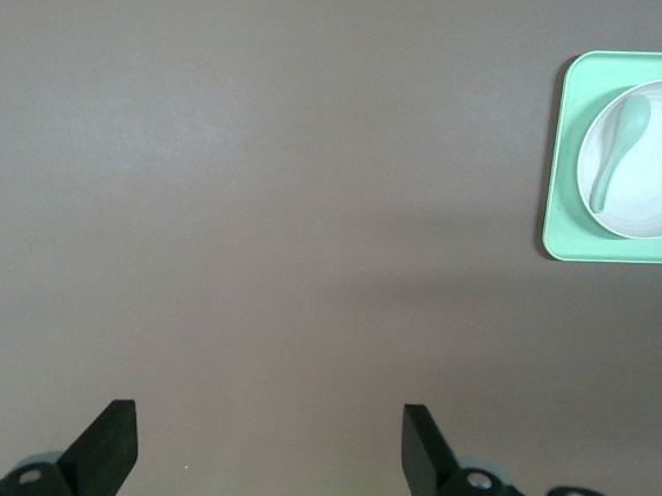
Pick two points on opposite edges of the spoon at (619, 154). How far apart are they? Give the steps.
Physical size ≈ 14.9 cm
Edges: (599, 212), (641, 94)
Apparent size = √((641 − 599)² + (212 − 94)²) = 125 px
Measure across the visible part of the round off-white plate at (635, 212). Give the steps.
Physical size ≈ 18.0 cm
Edges: (622, 94), (622, 235)
Apparent size = 235 − 94 = 141 px
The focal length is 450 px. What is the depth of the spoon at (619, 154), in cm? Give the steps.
Distance from the camera = focal length × physical size / apparent size = 450 × 14.9 / 125 = 53.6 cm
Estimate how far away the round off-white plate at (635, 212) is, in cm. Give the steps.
Distance from the camera = focal length × physical size / apparent size = 450 × 18.0 / 141 = 57.4 cm
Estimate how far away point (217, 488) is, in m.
0.686
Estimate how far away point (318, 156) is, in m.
0.591
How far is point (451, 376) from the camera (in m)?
0.649
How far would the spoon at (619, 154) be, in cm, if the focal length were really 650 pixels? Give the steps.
Distance from the camera = focal length × physical size / apparent size = 650 × 14.9 / 125 = 77.5 cm
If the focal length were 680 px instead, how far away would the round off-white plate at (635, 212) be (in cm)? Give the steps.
Distance from the camera = focal length × physical size / apparent size = 680 × 18.0 / 141 = 86.8 cm
